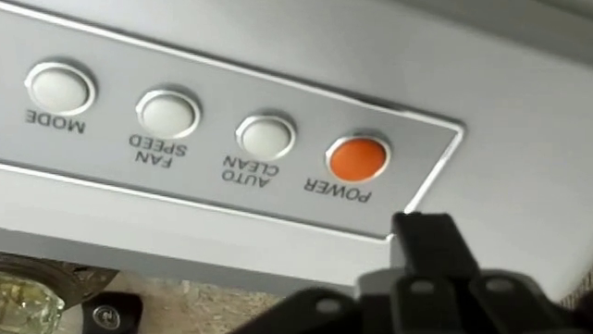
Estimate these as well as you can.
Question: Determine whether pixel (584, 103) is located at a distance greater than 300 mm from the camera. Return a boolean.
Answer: False

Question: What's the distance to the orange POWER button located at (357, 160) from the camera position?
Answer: It's about 183 mm away.

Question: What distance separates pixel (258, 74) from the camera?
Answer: Somewhere near 163 mm.

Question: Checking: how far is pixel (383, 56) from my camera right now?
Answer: That's 163 mm.

